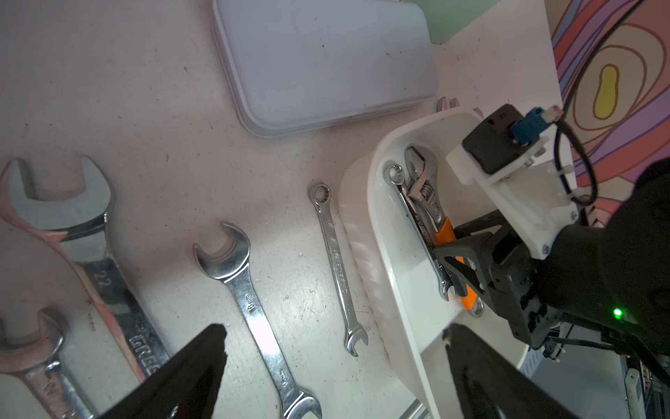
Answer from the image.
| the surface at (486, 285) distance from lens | 7.3 inches |
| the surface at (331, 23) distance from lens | 7.3 inches |
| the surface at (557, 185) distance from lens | 6.3 inches |
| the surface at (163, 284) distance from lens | 5.9 inches |
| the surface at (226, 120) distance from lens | 6.7 inches |
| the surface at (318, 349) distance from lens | 7.8 inches |
